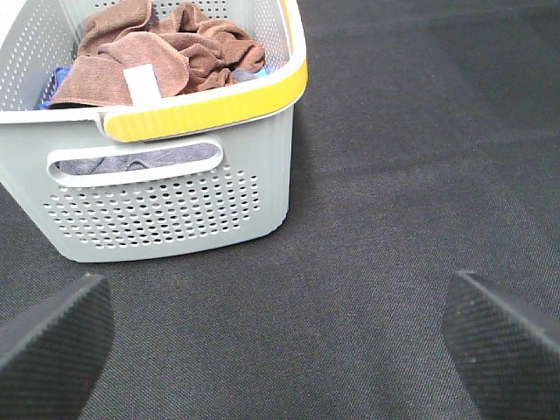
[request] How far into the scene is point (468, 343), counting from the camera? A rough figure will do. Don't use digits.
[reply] eleven centimetres
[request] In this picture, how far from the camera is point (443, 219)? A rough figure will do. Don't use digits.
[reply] forty-five centimetres
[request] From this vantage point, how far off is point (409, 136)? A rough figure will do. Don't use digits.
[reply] fifty-three centimetres
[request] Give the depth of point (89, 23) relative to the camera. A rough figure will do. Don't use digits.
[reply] fifty-five centimetres
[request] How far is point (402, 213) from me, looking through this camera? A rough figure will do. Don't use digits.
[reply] forty-five centimetres
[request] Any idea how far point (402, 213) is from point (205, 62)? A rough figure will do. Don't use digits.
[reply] twenty-six centimetres
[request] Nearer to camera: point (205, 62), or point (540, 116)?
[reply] point (205, 62)
